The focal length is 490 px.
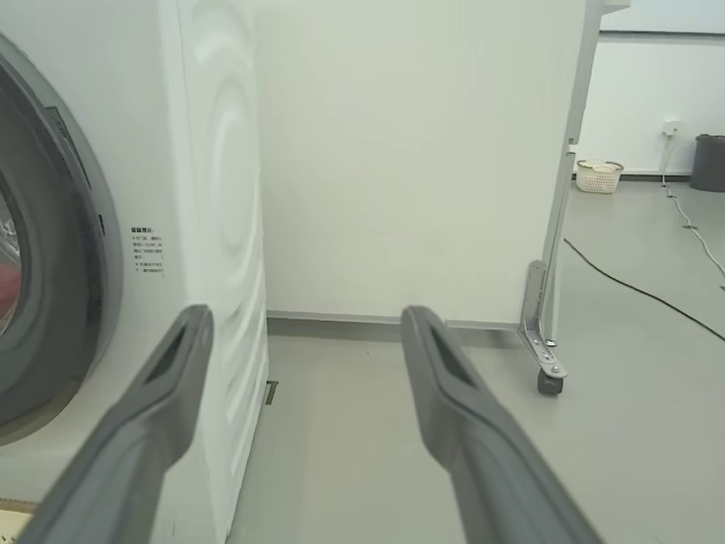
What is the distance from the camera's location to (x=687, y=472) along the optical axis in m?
0.781

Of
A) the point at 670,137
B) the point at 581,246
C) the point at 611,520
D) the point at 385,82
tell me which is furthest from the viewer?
the point at 670,137

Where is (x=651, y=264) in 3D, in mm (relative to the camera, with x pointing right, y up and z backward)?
(899, 20, -1670)

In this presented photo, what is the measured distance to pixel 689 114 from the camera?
8.858 feet

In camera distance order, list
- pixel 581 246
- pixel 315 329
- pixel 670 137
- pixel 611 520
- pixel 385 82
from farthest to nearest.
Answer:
pixel 670 137
pixel 581 246
pixel 315 329
pixel 385 82
pixel 611 520

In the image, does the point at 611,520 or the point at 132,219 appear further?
the point at 611,520

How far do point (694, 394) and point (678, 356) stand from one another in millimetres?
156

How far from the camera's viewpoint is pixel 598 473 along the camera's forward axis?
30.34 inches

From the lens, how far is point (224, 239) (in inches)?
22.51

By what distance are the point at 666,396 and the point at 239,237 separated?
2.798ft

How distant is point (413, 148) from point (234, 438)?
2.088ft

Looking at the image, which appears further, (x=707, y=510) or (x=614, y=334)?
(x=614, y=334)

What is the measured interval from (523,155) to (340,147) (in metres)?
0.348

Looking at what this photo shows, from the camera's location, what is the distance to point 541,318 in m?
1.101

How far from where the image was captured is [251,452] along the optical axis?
2.552 feet

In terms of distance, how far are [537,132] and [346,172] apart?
36.1cm

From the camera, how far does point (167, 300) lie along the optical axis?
17.58 inches

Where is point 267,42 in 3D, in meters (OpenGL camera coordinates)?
(-0.177, 0.421, -0.904)

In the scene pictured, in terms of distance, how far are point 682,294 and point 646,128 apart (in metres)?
1.620

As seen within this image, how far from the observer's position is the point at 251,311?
746 mm

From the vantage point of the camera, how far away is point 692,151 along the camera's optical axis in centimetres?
278.8

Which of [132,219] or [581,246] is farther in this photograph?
[581,246]

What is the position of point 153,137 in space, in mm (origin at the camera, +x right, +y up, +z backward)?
(-180, 117, -404)
